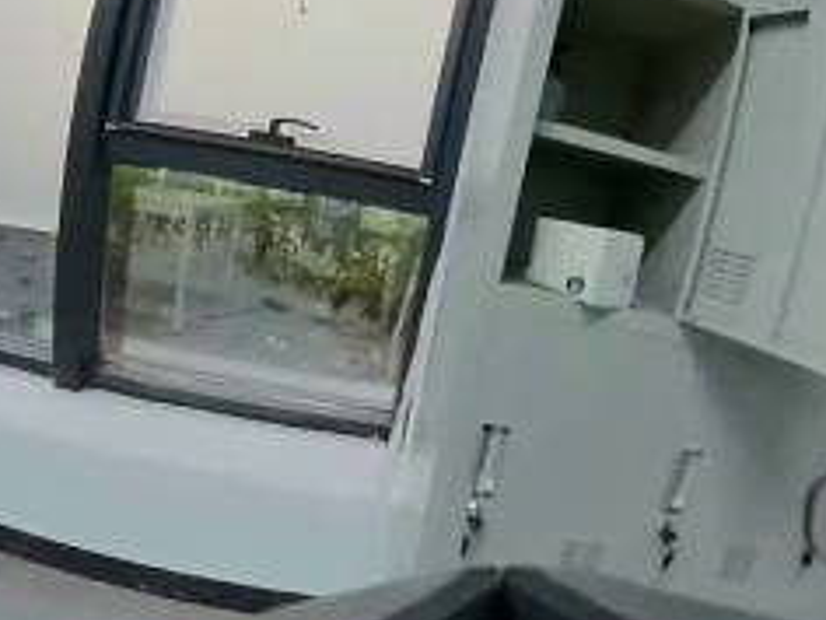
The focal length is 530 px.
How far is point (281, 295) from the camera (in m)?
1.373
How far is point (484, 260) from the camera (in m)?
0.609
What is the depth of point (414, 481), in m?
0.749
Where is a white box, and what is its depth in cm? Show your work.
Location: (586, 260)
Edge pixels: (533, 256), (639, 275)
Size in pixels = sqrt((639 - 533)^2 + (275 - 256)^2) = 108 px
True size: about 13.8 cm
Depth = focal length * true size / size in pixels = 530 * 13.8 / 108 = 67.7 cm
